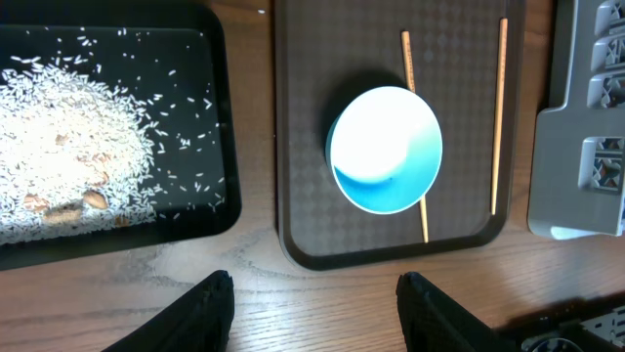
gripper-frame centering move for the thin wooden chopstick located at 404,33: Right: 0.10 m, up: 0.06 m.
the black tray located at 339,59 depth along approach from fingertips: 0.27 m.
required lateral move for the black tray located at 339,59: Right.
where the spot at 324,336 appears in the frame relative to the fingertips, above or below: Below.
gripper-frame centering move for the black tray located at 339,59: Right: 0.02 m, up: 0.04 m.
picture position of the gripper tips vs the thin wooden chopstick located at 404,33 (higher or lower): Lower.
